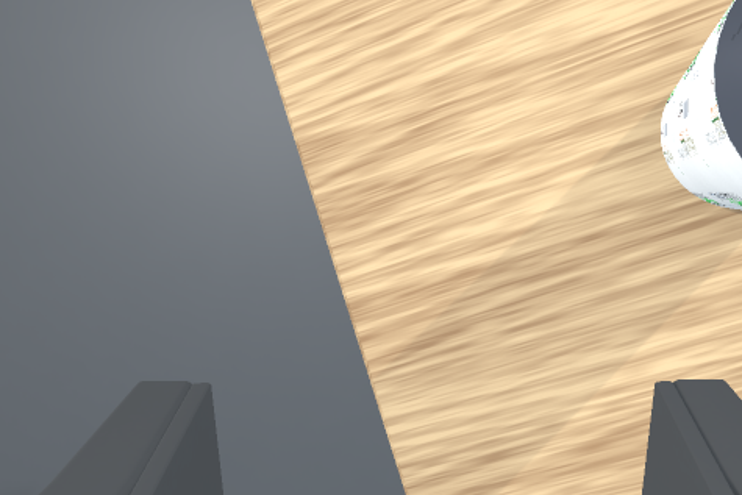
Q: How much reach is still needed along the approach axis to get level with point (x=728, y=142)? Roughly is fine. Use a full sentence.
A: To be level with point (x=728, y=142), the gripper must still advance 5 cm.
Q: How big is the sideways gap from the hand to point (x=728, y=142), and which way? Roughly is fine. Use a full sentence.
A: Measured left/right from the fingertips, point (x=728, y=142) sits 5 cm to the right.
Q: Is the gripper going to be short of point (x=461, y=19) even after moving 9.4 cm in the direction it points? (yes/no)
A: yes
